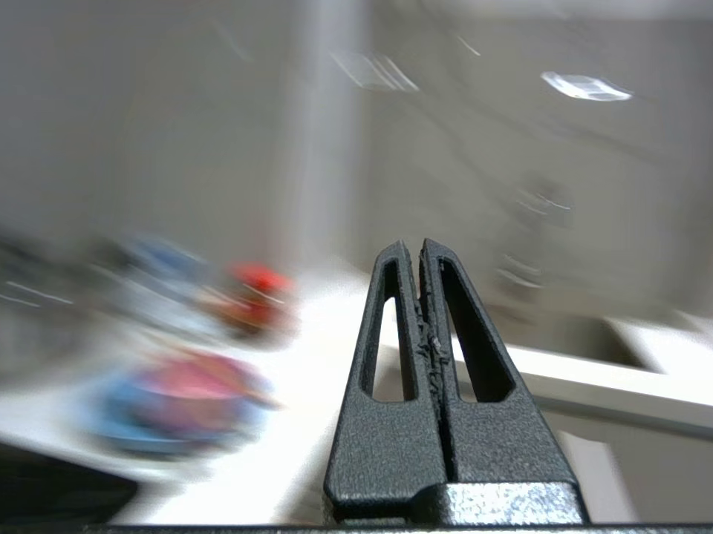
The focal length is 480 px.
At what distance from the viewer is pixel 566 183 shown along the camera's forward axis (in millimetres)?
1337

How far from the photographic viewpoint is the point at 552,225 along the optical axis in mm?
1374

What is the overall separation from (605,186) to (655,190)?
4.96 inches

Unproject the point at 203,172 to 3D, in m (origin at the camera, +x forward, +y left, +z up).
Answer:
(0.884, 0.278, 0.171)

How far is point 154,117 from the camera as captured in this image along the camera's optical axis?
0.89m

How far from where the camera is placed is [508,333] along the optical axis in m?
1.34

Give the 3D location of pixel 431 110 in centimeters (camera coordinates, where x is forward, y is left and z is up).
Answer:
(140.5, -21.6, 45.7)

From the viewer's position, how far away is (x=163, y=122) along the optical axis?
2.896 feet

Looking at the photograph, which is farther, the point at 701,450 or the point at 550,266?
the point at 550,266

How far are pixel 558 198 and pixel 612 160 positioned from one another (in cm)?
16.7

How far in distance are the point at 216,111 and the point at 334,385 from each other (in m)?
0.51

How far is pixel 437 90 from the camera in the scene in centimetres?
138.6

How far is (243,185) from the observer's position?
2.849 feet

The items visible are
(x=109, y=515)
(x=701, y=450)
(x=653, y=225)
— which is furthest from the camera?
(x=653, y=225)

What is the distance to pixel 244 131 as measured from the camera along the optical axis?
842mm

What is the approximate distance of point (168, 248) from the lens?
939 mm

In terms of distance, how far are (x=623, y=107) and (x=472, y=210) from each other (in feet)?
1.56

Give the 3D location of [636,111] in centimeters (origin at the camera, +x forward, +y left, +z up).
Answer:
(124.3, -73.7, 41.0)

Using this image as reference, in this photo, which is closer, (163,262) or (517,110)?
(163,262)

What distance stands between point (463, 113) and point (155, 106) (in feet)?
2.78

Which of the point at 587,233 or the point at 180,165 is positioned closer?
the point at 180,165

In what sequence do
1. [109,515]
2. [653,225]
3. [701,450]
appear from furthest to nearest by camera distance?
[653,225]
[701,450]
[109,515]

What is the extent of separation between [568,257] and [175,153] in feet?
3.54
